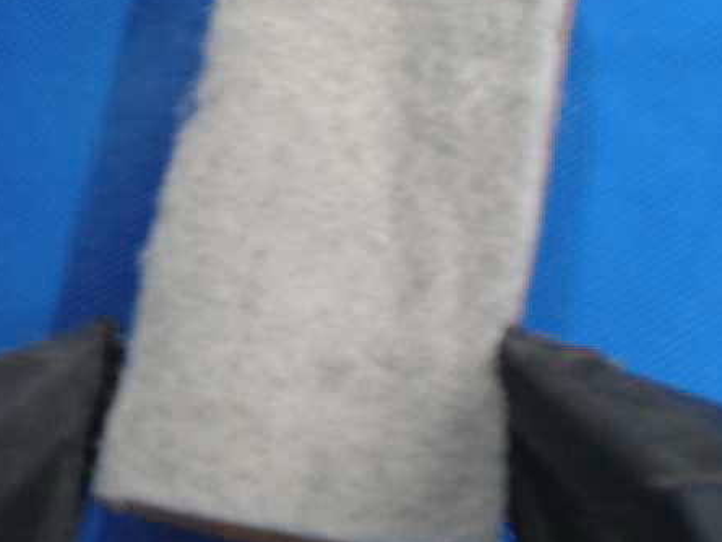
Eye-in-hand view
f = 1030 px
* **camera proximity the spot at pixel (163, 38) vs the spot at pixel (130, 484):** the spot at pixel (130, 484)
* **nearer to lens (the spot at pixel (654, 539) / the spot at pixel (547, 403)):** the spot at pixel (654, 539)
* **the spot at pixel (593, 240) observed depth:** 17.2 cm
